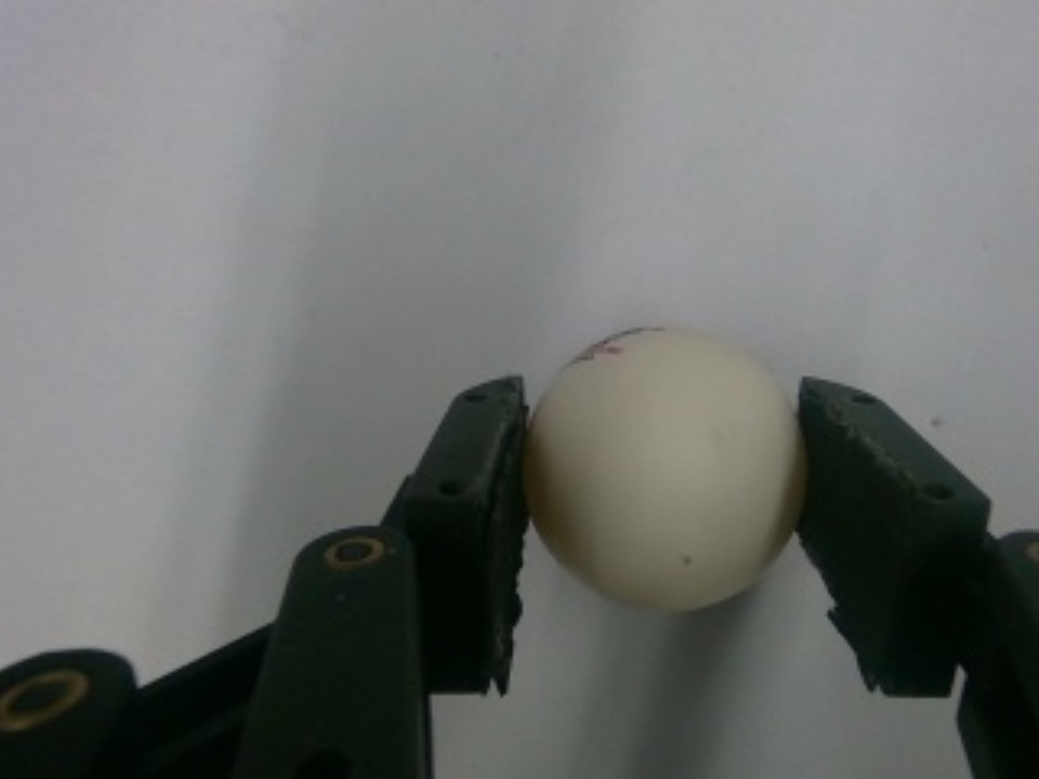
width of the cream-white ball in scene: 3.5 centimetres
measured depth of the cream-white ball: 7.8 centimetres
